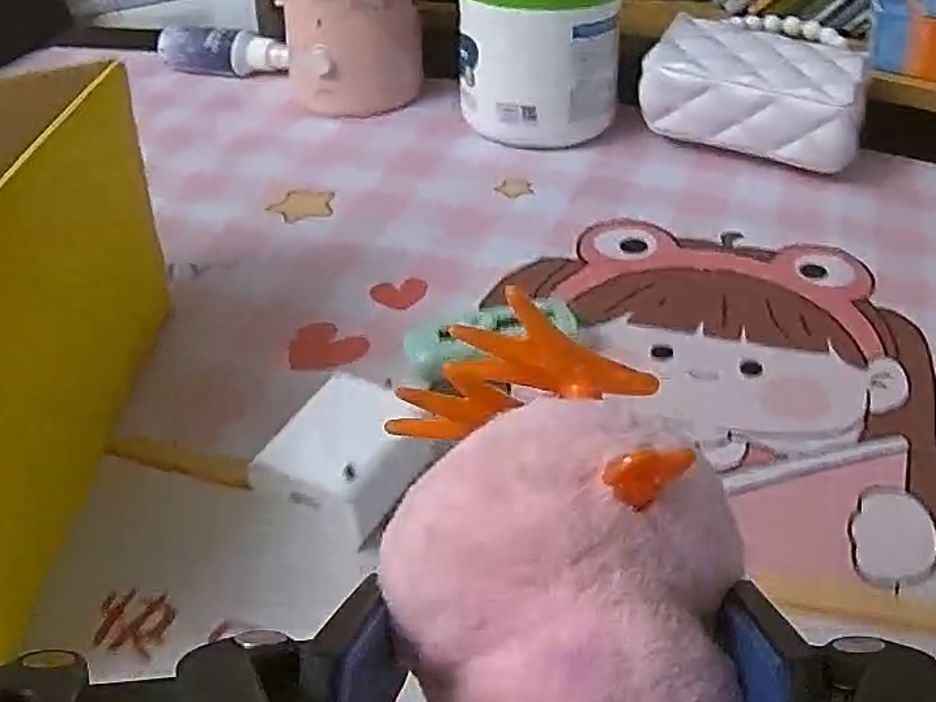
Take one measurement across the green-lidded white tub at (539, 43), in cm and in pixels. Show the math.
True size ≈ 8.9 cm
Edges: (458, 47), (618, 47)
Size in pixels = 618 − 458 = 160 px
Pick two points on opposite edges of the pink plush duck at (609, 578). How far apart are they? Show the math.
True size ≈ 4.7 cm
Edges: (383, 594), (743, 569)
Size in pixels = √((743 − 383)² + (594 − 569)²) = 361 px
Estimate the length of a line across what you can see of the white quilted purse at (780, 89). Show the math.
True size ≈ 12.2 cm
Edges: (644, 59), (863, 108)
Size in pixels = √((863 − 644)² + (108 − 59)²) = 224 px
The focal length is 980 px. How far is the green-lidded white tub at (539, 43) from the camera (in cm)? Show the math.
Depth = focal length × true size / size in pixels = 980 × 8.9 / 160 = 54.5 cm
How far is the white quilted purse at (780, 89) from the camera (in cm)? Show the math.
Depth = focal length × true size / size in pixels = 980 × 12.2 / 224 = 53.4 cm
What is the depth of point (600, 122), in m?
0.542
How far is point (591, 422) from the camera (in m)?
0.129
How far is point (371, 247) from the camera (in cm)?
45.5
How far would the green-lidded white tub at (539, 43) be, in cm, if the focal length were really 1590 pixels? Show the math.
Depth = focal length × true size / size in pixels = 1590 × 8.9 / 160 = 88.4 cm
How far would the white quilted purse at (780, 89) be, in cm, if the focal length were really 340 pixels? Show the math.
Depth = focal length × true size / size in pixels = 340 × 12.2 / 224 = 18.5 cm
